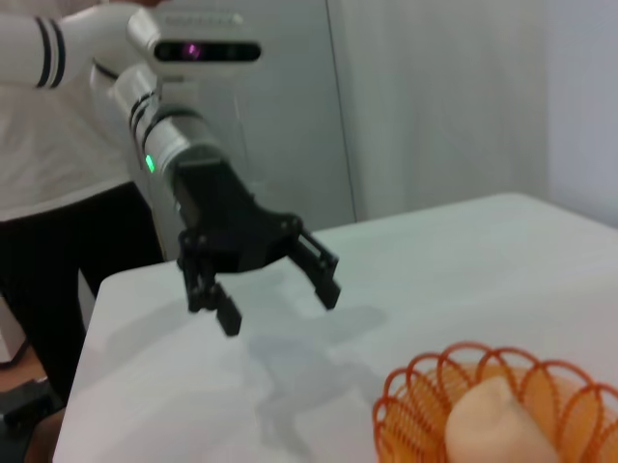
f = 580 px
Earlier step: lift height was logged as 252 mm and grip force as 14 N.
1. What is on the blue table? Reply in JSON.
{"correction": "the table is white, not blue", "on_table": ["basket with a pale rounded object in it"]}
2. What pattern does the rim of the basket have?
The rim has a row of looping, overlapping arches.
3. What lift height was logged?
252 mm
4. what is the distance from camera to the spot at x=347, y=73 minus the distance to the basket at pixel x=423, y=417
152.9 centimeters.
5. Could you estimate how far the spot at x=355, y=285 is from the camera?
62.8 centimeters.
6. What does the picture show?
A white robot arm with a black gripper reaches over a white table that has a woven basket holding a pale, rounded object, with a person standing behind.
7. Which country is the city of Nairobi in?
Nairobi is in Kenya.
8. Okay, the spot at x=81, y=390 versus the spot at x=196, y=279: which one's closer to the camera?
The spot at x=196, y=279.
